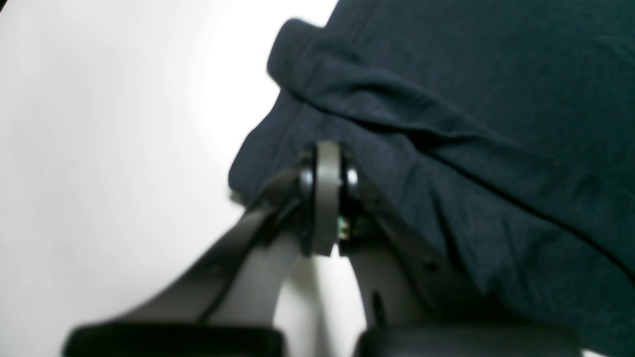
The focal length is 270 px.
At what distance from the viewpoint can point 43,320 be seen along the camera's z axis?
0.151 m

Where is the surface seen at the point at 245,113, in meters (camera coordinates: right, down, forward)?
(-0.047, -0.042, 0.166)

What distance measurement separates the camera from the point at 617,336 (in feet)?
0.468

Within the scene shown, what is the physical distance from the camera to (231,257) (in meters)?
0.063

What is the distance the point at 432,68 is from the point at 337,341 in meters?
0.172

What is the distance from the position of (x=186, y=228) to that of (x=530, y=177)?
204 mm

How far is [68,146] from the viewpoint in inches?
6.45

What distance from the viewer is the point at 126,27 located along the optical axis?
174 millimetres

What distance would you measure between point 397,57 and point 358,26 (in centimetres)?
3.2

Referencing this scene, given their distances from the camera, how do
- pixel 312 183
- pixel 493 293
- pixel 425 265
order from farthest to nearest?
1. pixel 493 293
2. pixel 312 183
3. pixel 425 265

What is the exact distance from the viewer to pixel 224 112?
16.6cm

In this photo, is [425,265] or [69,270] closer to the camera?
[425,265]

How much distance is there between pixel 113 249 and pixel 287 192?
0.133 m

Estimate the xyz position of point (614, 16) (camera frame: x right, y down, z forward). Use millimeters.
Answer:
(189, -107, 169)

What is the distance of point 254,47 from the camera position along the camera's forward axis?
17.1 cm

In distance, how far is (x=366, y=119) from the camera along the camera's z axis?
16.4 centimetres

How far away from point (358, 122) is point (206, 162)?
0.096 meters

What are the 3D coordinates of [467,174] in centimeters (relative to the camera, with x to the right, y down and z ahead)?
(8.6, -0.4, 16.0)

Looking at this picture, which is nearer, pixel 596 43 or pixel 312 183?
pixel 312 183

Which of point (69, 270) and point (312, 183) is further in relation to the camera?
point (69, 270)

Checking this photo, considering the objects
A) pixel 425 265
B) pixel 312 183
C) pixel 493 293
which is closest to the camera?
pixel 425 265

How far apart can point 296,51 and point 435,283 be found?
0.511 feet

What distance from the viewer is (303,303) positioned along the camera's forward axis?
0.500 ft
